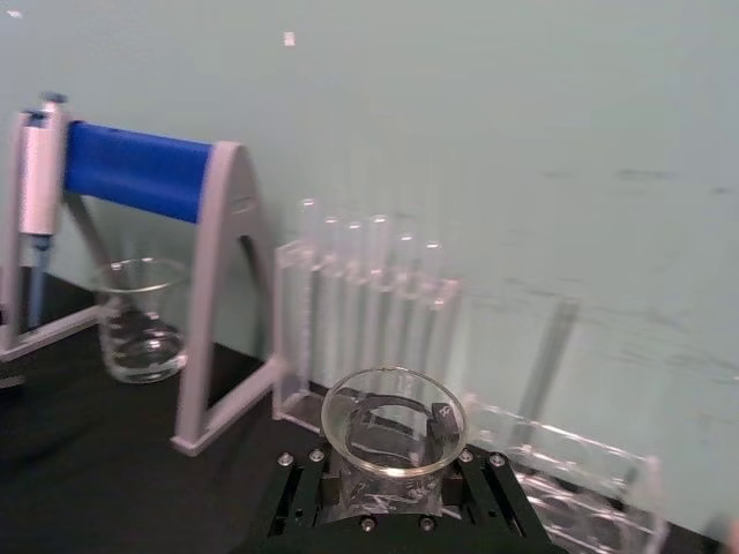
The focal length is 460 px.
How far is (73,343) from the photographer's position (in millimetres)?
550

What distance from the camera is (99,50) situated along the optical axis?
0.518 metres

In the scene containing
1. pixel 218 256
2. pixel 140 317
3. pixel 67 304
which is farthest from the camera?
pixel 67 304

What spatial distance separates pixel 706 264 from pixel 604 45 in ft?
0.550

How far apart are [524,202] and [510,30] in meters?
0.125

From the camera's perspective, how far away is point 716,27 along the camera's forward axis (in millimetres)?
275

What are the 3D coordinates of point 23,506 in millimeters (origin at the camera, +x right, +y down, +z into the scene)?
(-266, 178, 350)

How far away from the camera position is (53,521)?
341 mm

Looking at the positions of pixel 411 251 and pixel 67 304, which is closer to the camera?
pixel 411 251

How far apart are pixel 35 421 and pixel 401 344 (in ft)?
1.174

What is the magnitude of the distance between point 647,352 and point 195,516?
0.378 meters

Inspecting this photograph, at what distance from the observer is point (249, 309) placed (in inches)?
21.41

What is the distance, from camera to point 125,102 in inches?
20.69

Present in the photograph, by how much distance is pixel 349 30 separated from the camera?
0.379 metres

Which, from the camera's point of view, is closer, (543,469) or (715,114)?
(715,114)

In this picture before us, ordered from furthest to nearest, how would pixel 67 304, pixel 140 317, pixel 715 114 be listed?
pixel 67 304 → pixel 140 317 → pixel 715 114

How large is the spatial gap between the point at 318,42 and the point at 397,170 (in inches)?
5.18

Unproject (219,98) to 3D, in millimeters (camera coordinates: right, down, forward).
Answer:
(-150, -183, 463)

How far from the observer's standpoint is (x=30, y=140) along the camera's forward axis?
42.4cm

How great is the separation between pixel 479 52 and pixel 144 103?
14.94 inches

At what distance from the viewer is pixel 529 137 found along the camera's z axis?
0.342m

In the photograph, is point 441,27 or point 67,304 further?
point 67,304

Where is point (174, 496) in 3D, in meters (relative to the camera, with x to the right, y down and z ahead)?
(-0.157, 0.180, 0.370)
